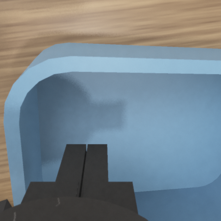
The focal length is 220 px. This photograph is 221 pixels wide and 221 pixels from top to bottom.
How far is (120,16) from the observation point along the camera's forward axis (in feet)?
0.557

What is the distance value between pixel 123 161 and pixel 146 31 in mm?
121

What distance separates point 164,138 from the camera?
0.708 feet

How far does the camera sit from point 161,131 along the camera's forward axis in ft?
0.697

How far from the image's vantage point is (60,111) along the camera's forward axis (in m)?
0.185

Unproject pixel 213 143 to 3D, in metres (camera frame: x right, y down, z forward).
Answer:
(0.106, 0.034, 0.229)

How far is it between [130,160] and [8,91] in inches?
5.02

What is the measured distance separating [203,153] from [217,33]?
120mm

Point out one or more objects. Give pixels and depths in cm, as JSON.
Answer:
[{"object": "bin", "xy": [140, 124], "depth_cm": 20.5}]

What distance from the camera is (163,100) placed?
200mm

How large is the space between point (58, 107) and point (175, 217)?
0.484ft

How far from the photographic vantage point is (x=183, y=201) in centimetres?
22.7

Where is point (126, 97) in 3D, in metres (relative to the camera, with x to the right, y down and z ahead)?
(0.014, -0.011, 0.192)

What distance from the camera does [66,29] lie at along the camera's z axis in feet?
0.544

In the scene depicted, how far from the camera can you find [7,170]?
199 mm
